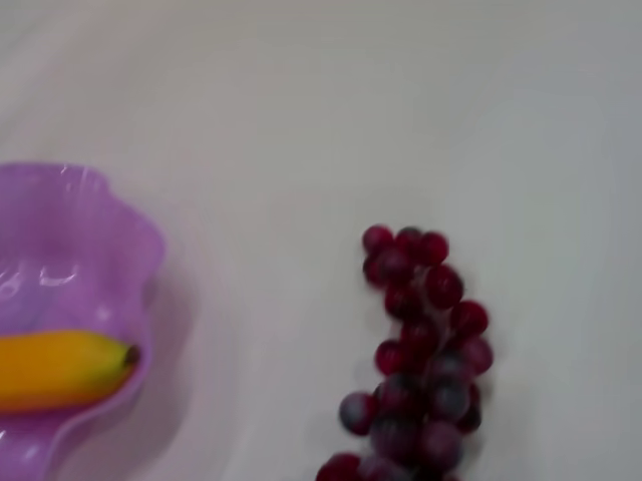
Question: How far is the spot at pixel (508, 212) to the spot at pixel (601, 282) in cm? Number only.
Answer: 7.4

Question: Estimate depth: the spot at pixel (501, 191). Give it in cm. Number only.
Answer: 42.9

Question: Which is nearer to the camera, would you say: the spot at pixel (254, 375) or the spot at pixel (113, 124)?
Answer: spot at pixel (254, 375)

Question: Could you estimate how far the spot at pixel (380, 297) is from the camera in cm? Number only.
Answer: 39.4

